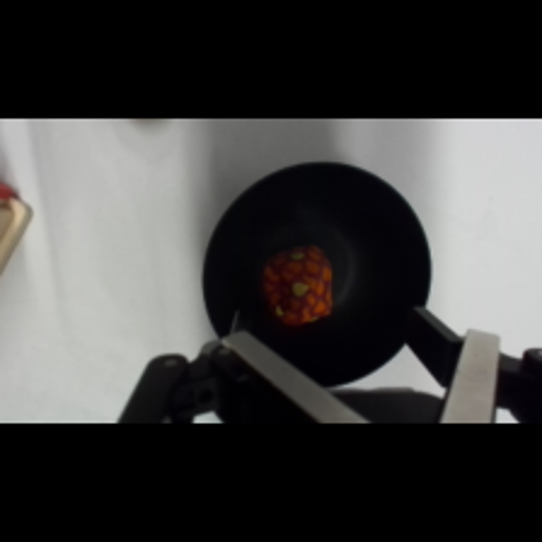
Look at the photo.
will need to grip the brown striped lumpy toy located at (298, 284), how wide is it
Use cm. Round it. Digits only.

6

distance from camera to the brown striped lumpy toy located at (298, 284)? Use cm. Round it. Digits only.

24

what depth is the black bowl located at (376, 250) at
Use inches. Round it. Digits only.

10

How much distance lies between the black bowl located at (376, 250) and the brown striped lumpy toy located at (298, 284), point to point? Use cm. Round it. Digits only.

8

